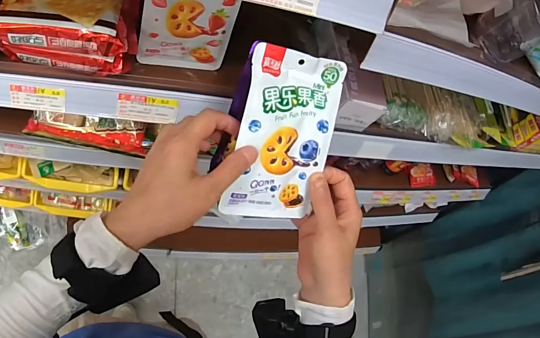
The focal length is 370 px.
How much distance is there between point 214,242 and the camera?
1.391 metres

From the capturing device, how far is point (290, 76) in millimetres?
321

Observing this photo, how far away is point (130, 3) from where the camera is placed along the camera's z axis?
1.043 feet

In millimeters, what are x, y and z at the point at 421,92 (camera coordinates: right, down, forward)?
(250, -112, 556)

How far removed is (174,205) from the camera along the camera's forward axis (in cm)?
27.0

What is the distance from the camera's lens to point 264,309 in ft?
1.175

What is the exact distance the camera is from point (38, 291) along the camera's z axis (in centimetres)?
23.4

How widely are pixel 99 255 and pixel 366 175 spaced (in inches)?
26.72

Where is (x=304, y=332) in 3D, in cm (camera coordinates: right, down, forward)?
(4.4, 17.1, 36.1)

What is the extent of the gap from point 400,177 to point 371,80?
0.442 meters

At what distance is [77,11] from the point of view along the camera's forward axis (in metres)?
0.274

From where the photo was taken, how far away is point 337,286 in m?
0.348

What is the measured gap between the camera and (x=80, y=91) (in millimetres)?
340

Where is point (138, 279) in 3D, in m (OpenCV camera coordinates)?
(-0.113, 0.104, 0.310)
